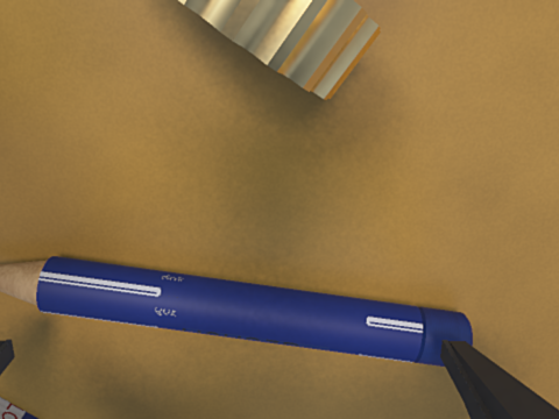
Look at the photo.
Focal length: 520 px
Compute the depth of the spot at 225,303 in camera coordinates. (in metres) A rough figure will do.
0.13 metres

Which is nearer to the camera, would you say: the marker at 228,307 or the spot at 113,374?
the marker at 228,307

Report the point-to-point distance between the spot at 312,109 and the marker at 228,307. (in metres) A rough figure will do.
0.05 metres

Estimate depth: the spot at 425,82. (in metres) A rough figure will do.
0.12 metres

For this image, determine the depth of the spot at 439,125. (in metres) A rough figure will do.
0.13 metres

